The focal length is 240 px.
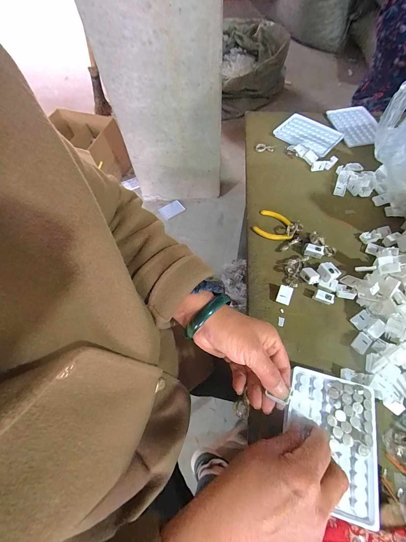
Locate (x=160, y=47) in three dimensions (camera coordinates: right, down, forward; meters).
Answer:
(-0.130, -0.683, 0.742)

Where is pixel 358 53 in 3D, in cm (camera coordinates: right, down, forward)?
(97.8, -136.2, 152.4)

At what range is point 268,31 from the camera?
1329 millimetres

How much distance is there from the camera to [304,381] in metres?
0.30

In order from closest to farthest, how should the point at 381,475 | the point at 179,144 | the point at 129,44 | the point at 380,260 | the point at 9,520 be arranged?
the point at 9,520
the point at 381,475
the point at 380,260
the point at 129,44
the point at 179,144

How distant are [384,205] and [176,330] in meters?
0.45

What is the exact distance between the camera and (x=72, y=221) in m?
0.18

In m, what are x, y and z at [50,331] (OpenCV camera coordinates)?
(-0.104, 0.041, 0.165)

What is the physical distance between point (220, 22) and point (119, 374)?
93.3 cm

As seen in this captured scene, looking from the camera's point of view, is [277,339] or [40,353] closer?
[40,353]

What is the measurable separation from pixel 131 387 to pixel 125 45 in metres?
0.97

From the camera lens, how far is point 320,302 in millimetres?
373

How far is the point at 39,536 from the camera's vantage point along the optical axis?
0.14 metres

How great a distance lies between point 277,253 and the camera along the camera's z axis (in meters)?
0.41

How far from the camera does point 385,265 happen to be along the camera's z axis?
0.34m

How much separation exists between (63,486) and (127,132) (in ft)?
3.78

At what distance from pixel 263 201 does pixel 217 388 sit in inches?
15.35

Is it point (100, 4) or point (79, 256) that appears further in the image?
point (100, 4)

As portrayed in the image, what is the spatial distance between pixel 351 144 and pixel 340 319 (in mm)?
407

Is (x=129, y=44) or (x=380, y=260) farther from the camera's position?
(x=129, y=44)

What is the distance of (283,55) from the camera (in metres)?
1.48

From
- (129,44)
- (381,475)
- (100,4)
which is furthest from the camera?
(129,44)

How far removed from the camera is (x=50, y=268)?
17.5 cm
